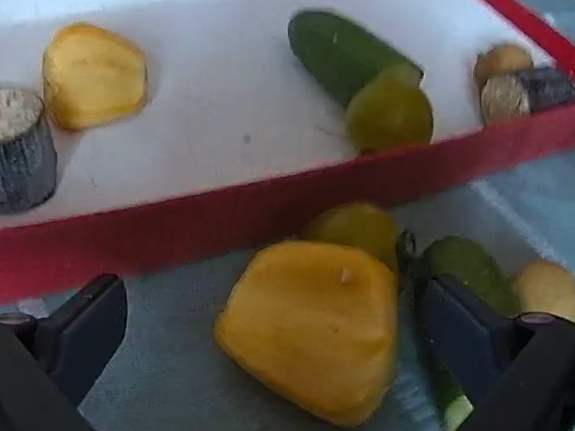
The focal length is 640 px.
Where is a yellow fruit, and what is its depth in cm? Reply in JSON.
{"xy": [309, 316], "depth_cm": 15.2}
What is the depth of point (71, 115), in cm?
23.2
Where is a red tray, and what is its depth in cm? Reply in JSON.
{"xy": [234, 152], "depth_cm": 24.6}
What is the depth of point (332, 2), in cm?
36.6
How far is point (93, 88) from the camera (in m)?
0.234
